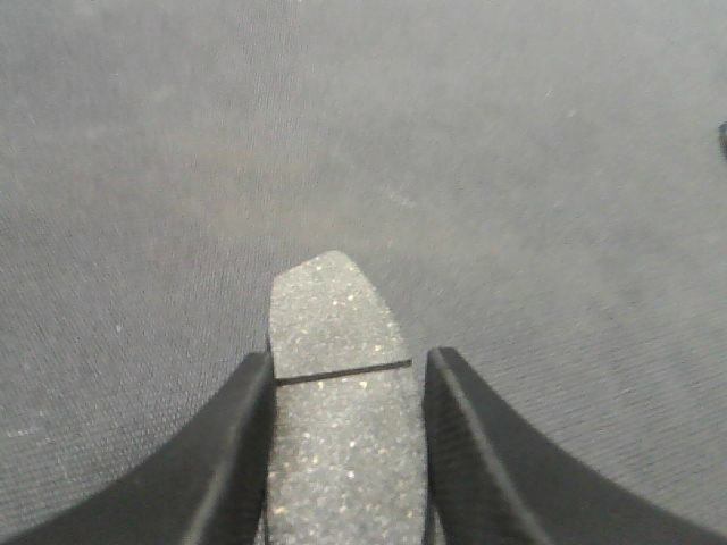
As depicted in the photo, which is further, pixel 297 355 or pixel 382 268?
pixel 382 268

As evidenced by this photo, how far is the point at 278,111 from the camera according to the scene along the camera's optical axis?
0.974 feet

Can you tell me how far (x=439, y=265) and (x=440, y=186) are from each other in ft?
0.159

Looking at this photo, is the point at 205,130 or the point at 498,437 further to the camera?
the point at 205,130

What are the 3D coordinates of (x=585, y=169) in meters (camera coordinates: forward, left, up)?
(0.332, -0.139, 0.047)

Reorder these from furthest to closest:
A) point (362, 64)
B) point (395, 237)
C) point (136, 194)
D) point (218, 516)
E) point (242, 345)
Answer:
point (362, 64), point (395, 237), point (136, 194), point (242, 345), point (218, 516)

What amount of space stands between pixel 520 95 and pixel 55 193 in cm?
26.8

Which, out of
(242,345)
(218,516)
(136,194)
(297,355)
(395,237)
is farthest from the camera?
(395,237)

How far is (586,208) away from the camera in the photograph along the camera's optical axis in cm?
31.6

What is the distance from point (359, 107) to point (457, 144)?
5.9 cm

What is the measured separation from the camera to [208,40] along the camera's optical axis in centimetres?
31.1

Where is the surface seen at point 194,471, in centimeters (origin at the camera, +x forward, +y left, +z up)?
(7.5, 2.1, -3.0)

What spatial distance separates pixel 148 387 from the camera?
212mm

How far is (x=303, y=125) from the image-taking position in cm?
29.6

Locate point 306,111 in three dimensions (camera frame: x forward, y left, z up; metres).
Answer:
(0.302, 0.024, 0.074)

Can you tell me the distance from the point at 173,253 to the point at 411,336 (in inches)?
4.33

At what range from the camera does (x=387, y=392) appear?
0.386ft

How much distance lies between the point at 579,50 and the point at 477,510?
38.8 centimetres

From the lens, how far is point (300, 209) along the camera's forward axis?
0.269 meters

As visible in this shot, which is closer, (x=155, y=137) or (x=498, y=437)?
(x=498, y=437)

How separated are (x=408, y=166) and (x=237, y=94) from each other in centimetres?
9.8

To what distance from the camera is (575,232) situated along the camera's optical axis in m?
0.305

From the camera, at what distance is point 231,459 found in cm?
7.9
